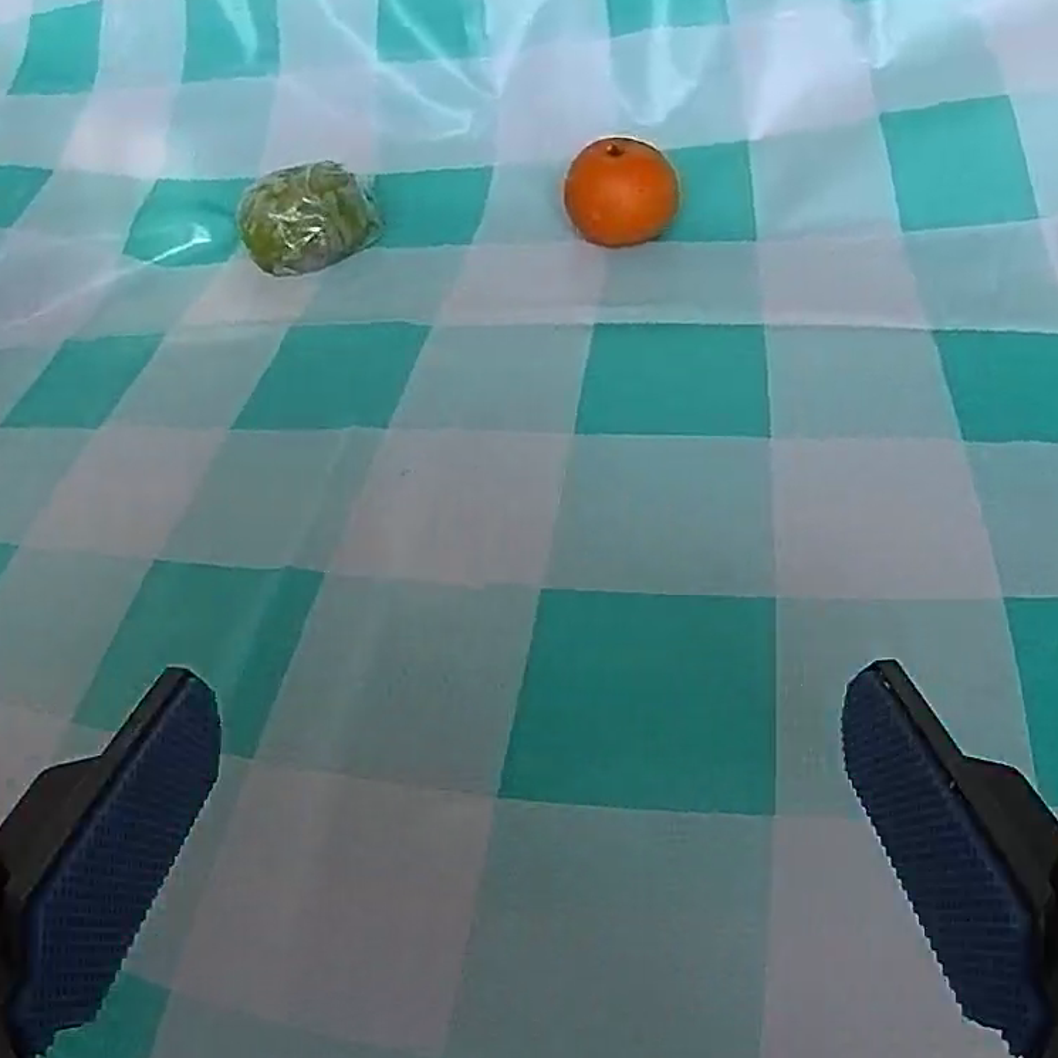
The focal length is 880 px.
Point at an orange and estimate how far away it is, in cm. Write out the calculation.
Position in the image: (619, 193)
Edges: (563, 193), (678, 193)
Size in the image = 678 - 563 = 115 px
True size ≈ 4.3 cm
Depth = focal length × true size / size in the image = 880 × 4.3 / 115 = 32.9 cm
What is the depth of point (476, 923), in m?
0.151
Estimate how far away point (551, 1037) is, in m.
0.132
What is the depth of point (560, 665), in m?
0.195
